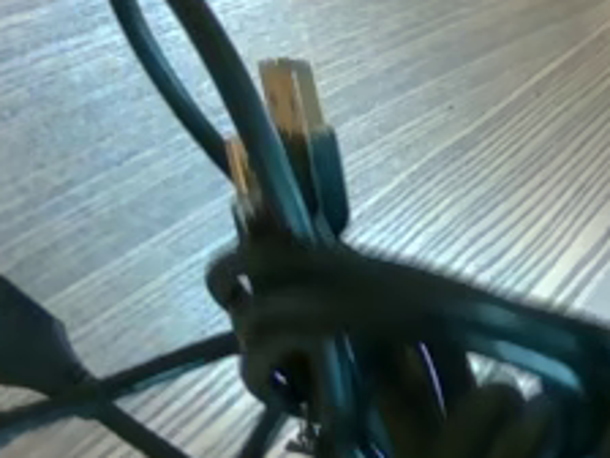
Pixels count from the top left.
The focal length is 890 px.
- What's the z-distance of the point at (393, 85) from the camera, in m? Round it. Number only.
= 0.37
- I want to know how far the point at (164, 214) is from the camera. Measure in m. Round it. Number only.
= 0.29
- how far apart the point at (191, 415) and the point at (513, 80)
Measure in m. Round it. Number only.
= 0.25
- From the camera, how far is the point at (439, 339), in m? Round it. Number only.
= 0.12
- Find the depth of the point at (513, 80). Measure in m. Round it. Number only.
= 0.45
